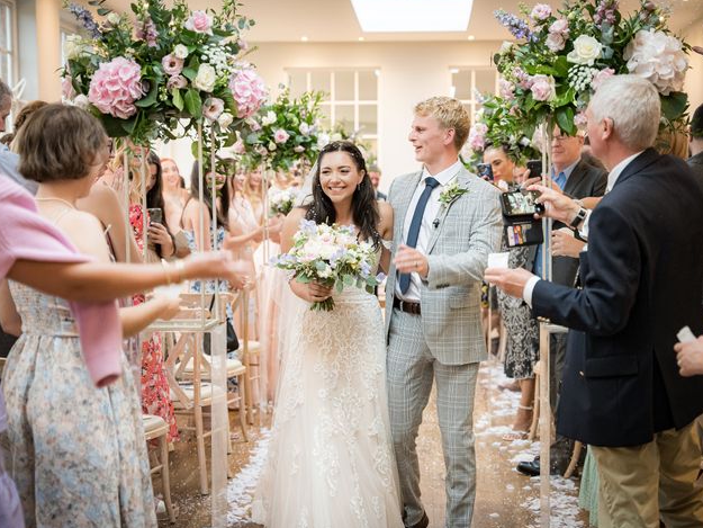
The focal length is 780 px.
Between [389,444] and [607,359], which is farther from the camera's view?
[389,444]

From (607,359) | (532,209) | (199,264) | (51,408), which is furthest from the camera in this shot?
(532,209)

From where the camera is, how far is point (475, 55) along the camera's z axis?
13848mm

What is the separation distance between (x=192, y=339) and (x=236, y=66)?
1.89 meters

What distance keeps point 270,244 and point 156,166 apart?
300 centimetres

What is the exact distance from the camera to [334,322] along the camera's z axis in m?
3.40

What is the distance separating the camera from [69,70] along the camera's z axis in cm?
319

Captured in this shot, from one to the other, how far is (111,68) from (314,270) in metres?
1.11

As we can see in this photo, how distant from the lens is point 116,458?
212 cm

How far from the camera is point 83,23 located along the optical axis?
3.04 m

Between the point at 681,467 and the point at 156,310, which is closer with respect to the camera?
the point at 156,310

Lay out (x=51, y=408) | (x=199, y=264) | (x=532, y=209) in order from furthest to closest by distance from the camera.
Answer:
(x=532, y=209)
(x=51, y=408)
(x=199, y=264)

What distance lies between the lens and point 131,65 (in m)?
3.04

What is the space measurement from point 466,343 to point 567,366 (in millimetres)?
737

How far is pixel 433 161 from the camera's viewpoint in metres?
3.48

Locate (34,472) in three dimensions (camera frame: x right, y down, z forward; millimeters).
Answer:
(-864, 567, 2130)

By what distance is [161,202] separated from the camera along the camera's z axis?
460 cm

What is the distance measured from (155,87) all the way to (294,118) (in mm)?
2951

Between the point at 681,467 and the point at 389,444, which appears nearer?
the point at 681,467

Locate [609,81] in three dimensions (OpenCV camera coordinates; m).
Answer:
(0.82, -0.58, 2.50)

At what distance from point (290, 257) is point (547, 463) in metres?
1.34

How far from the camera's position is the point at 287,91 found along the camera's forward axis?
6000 millimetres

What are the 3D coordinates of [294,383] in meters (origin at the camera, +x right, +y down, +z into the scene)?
(-0.25, 0.52, 3.41)
